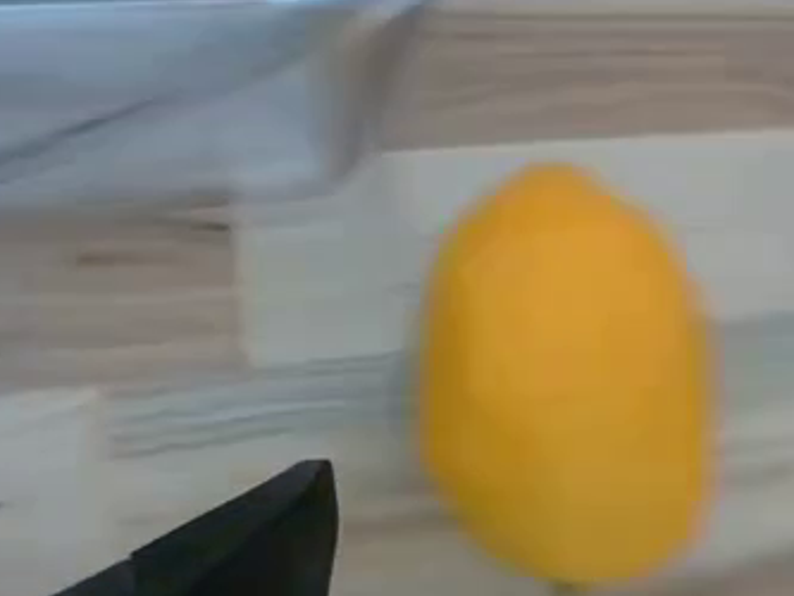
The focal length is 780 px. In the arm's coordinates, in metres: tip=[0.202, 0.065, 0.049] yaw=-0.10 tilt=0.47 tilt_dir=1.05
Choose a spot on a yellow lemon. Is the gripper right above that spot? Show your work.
Yellow lemon: pixel (563, 370)
Spot straight below the gripper: (548, 491)
Gap right in the picture ≈ 0.002 m
Gap up in the picture ≈ 0.019 m
Picture right, in the arm's axes = (cos(yaw), sin(yaw)) = (cos(-0.10), sin(-0.10)) = (0.995, -0.100)
Picture up, in the arm's axes = (-sin(yaw), cos(yaw)) = (0.100, 0.995)
Move = gap right × picture right + gap up × picture up = 0.002 × (0.995, -0.100) + 0.019 × (0.100, 0.995) = (0.004, 0.019) m
Goal = tip + move = (0.202, 0.065) + (0.004, 0.019) = (0.206, 0.084) m
Distance to move = √(0.004² + 0.019²) = 0.019 m
Lined up (within 0.02 m)? 0.019 < 0.02, so yes
